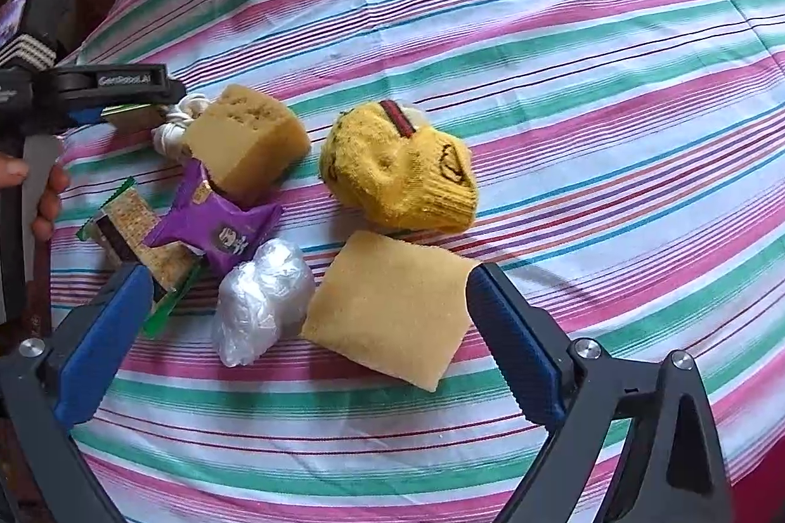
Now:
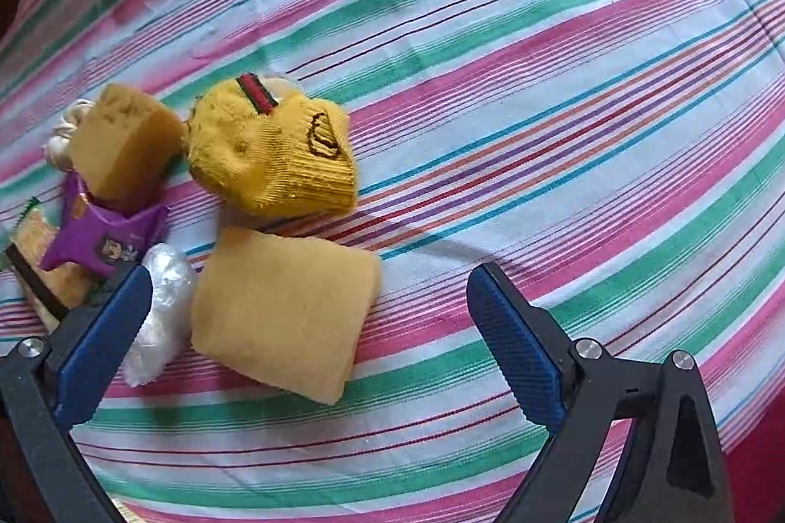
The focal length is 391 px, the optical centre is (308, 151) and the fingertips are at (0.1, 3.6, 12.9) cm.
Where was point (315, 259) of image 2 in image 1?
[439, 266]
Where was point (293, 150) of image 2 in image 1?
[428, 172]
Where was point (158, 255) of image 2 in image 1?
[277, 248]
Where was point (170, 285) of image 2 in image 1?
[287, 276]
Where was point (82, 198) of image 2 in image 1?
[204, 185]
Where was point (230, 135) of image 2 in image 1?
[376, 151]
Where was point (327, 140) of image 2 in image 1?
[454, 168]
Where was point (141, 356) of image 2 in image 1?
[248, 338]
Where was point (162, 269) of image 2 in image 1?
[280, 260]
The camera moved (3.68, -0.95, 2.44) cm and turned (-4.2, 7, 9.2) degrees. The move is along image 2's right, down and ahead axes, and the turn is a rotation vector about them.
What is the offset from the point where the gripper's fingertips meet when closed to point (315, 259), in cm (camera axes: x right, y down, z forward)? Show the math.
Same point in image 1: (439, 266)
Lens distortion: too large to triangulate
Depth by eye ≈ 12.9 cm
Right of the camera = (x − centre x) × depth / focal length = (315 − 308) × 12.9 / 391 = 0.2 cm
Down from the camera = (y − centre y) × depth / focal length = (259 − 151) × 12.9 / 391 = 3.6 cm
From the fingertips = (right, down, depth) − fingertips = (0.2, 3.6, 12.9) − (0.1, 3.6, 12.9) = (0.1, 0.0, 0.0) cm
If I closed now, would that point be between the fingertips? yes
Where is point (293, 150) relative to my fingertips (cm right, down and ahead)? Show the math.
Same point in image 1: (428, 172)
Lens distortion: small
Corrected for the turn = (428, 172) rotated by (4.2, -7, -9.2) degrees = (377, 128)
Disparity in x = 377 − 293 = 84 px
Pixels from centre = 377 − 308 = 69 px
Depth = (focal length × move right − pixels from centre × move ahead) / disparity = (391 × 3.68 − 69 × 2.44) / 84 = (1438.88 − 168.36) / 84 = 1270.52 / 84 = 15.1 cm
Right of the camera = (x − centre x) × depth / focal length = (293 − 308) × 15.1 / 391 = -0.6 cm
Down from the camera = (y − centre y) × depth / focal length = (150 − 151) × 15.1 / 391 = 0.0 cm
From the fingertips = (right, down, depth) − fingertips = (-0.6, 0.0, 15.1) − (0.1, 3.6, 12.9) = (-0.7, -3.6, 2.2) cm
If I closed now, would that point be between the fingertips? no
